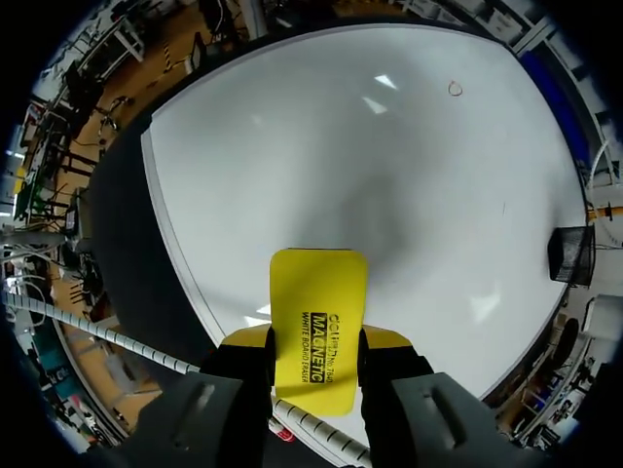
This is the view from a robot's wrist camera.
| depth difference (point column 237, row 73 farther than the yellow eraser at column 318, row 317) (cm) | 7.8 |
